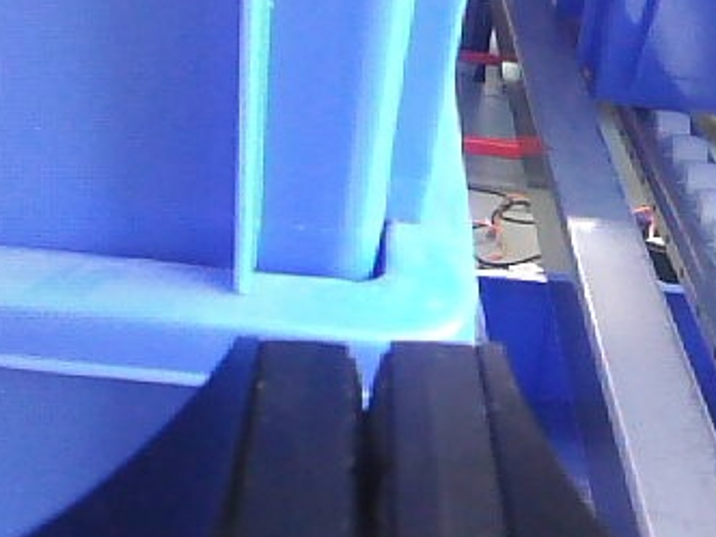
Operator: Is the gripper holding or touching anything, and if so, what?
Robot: Nothing clearly held; contact is unclear.
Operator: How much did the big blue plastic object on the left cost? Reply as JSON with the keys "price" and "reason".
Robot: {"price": null, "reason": "The photo does not show what it cost, so I can't tell."}
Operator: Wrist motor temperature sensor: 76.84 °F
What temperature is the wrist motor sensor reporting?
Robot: The wrist motor sensor is reporting 76.84 °F.
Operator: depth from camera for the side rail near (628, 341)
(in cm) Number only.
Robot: 44.6
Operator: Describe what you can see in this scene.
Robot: A large blue plastic object, which looks like a crate or bin with ribs and a rim, fills the left side of the view, with dark gripper fingers at the bottom. To the right there are long metal rails, some red pieces and dark cables, with another blue object and a row of pale rollers at the far right.
